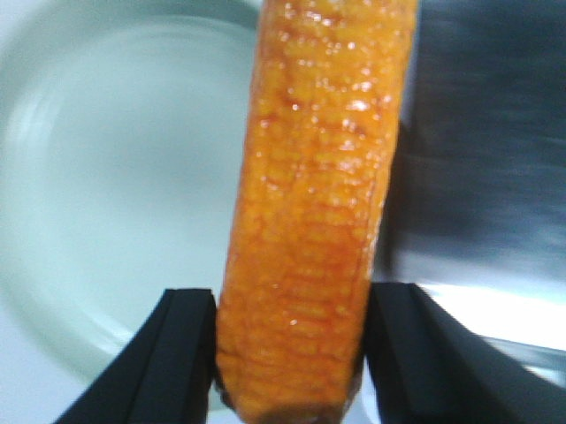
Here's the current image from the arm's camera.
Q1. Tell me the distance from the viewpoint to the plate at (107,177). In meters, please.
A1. Estimated at 0.22 m.

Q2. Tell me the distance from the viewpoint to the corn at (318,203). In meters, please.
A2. Estimated at 0.09 m.

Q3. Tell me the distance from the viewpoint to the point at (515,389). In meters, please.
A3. Estimated at 0.07 m.

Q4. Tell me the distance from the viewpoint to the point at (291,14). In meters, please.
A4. Estimated at 0.09 m.

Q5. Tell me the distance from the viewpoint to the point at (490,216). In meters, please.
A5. Estimated at 0.16 m.

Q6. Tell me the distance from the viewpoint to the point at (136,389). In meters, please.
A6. Estimated at 0.08 m.

